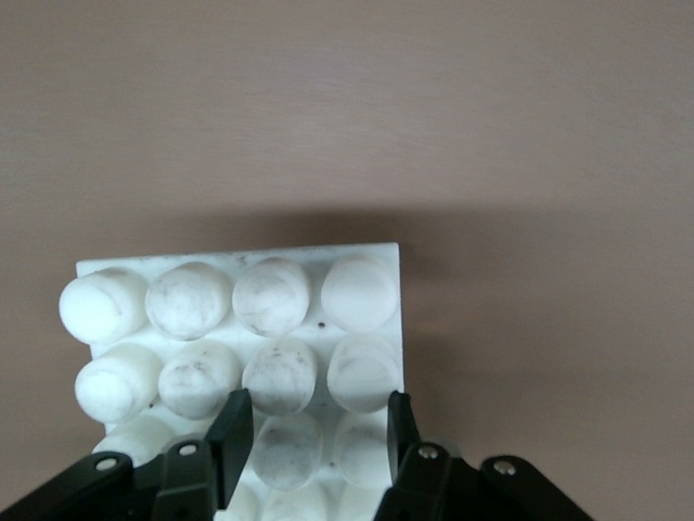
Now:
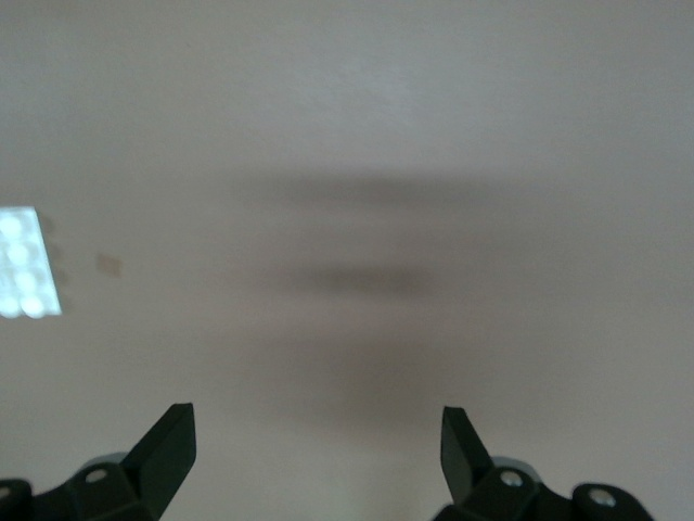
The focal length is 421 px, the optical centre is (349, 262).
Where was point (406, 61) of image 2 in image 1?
out of view
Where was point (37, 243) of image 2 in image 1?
out of view
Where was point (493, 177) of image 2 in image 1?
[530, 138]
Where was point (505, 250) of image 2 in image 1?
[577, 333]
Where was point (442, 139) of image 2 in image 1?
[379, 40]
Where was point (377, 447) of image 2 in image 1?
out of view
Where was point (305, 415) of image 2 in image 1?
out of view
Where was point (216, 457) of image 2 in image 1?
out of view
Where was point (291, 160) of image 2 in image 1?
out of view
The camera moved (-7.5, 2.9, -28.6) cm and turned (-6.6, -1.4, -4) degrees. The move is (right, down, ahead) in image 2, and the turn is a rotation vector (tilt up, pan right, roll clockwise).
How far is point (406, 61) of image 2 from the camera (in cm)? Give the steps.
Same point in image 1: out of view, so can't triangulate
Estimated depth: about 40.7 cm
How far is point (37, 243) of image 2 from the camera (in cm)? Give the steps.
Same point in image 1: out of view, so can't triangulate
Estimated depth: about 48.1 cm
